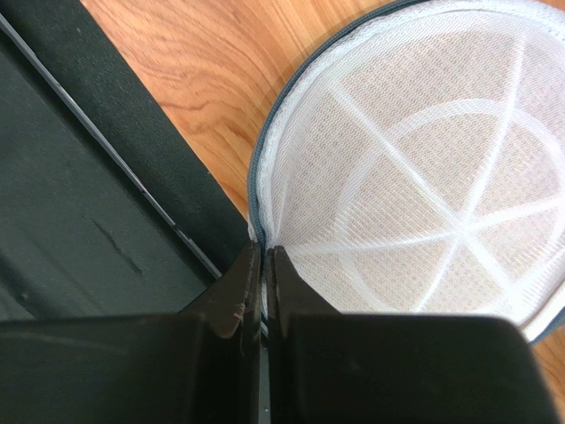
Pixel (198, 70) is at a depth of 132 mm.
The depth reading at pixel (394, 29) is 133 mm.
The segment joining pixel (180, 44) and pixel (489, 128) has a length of 117 mm.
